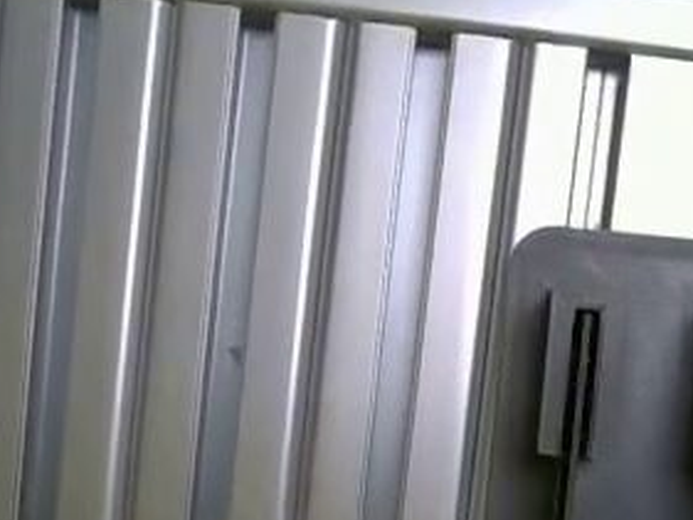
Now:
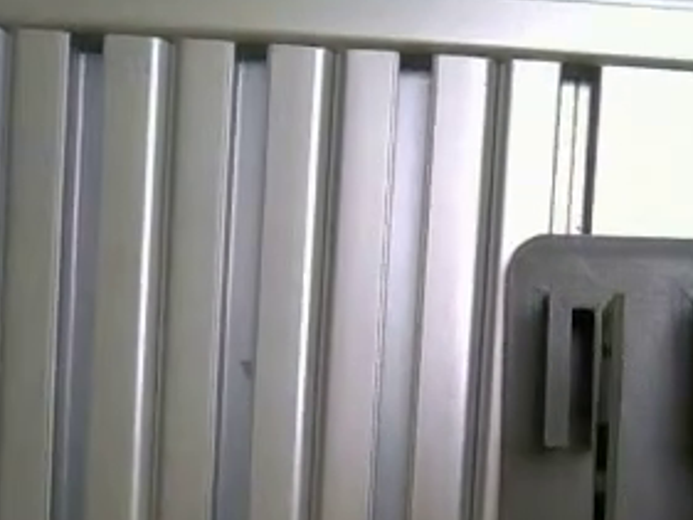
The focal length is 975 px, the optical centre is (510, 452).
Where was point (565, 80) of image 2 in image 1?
[592, 67]
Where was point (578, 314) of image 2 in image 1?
[582, 314]
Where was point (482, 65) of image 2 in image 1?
[504, 46]
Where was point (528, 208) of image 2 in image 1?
[545, 199]
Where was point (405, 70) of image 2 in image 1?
[422, 48]
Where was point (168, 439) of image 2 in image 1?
[148, 422]
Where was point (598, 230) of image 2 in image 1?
[616, 226]
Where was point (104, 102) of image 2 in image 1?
[99, 61]
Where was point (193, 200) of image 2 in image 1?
[187, 171]
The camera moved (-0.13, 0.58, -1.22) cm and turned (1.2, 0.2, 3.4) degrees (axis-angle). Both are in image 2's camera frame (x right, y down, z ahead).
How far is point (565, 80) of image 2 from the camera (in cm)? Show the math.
Same point in image 1: (592, 67)
Lens distortion: small
Without the rotation = (592, 67) rotated by (-1.2, -0.2, -3.4) degrees = (566, 86)
Shift in y = 86 - 80 = 6 px, too small to triangulate
Depth ≈ 23.8 cm
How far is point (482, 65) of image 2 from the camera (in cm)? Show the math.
Same point in image 1: (504, 46)
Lens distortion: small
Without the rotation = (504, 46) rotated by (-1.2, -0.2, -3.4) degrees = (477, 71)
Shift in y = 71 - 65 = 6 px, too small to triangulate
Depth ≈ 23.6 cm
